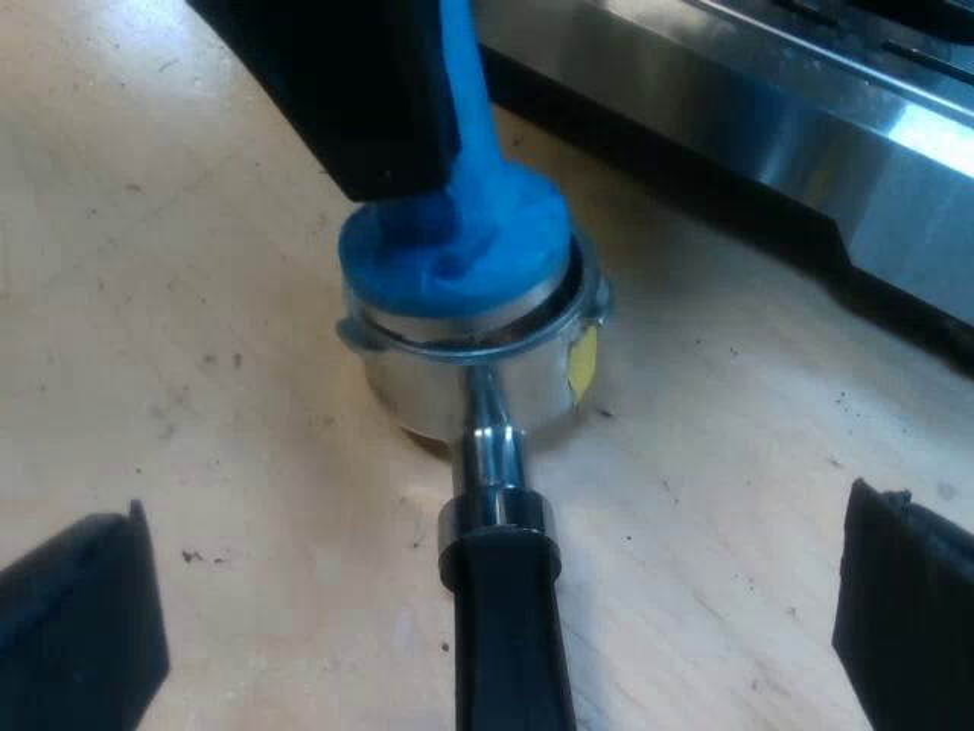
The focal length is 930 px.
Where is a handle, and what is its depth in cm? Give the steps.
Location: (498, 571)
Edges: (456, 637), (559, 627)
Apparent size = √((559 - 456)² + (637 - 627)²) = 103 px
Real size ≈ 2.0 cm
Depth = focal length · real size / apparent size = 930 · 2.0 / 103 = 18.1 cm
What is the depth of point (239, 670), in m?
0.20
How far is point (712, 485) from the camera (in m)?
0.23
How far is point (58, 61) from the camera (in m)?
0.33
